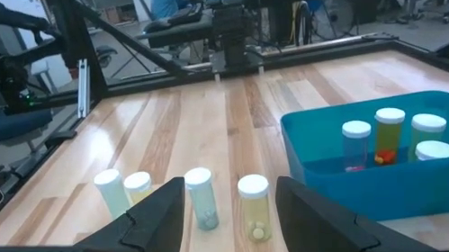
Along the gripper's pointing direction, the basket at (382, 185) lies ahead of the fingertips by 0.120 meters.
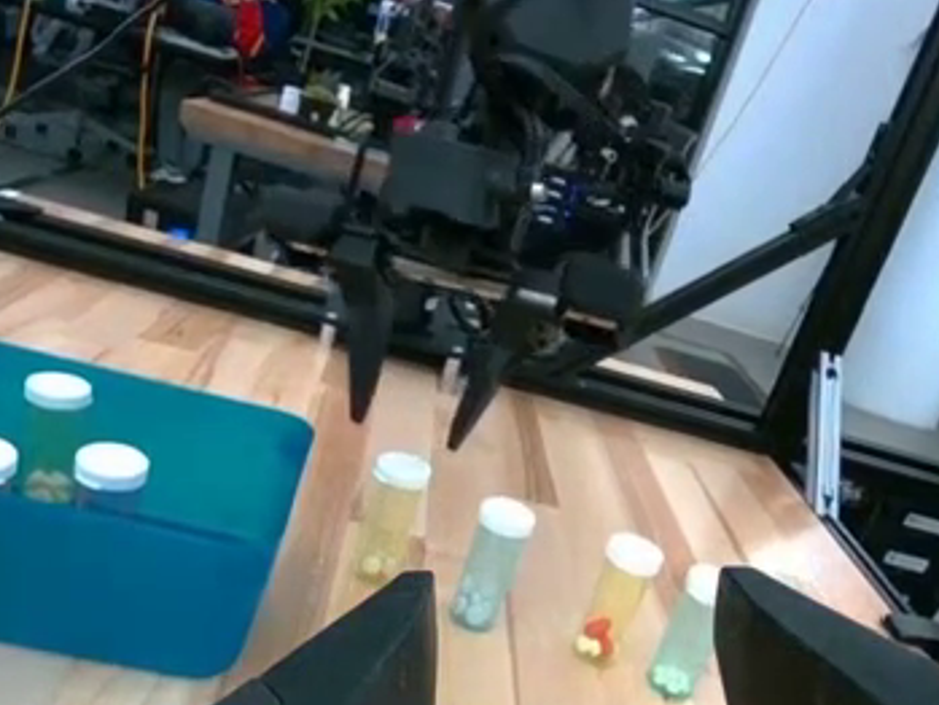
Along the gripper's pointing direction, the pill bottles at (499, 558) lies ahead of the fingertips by 0.271 meters.
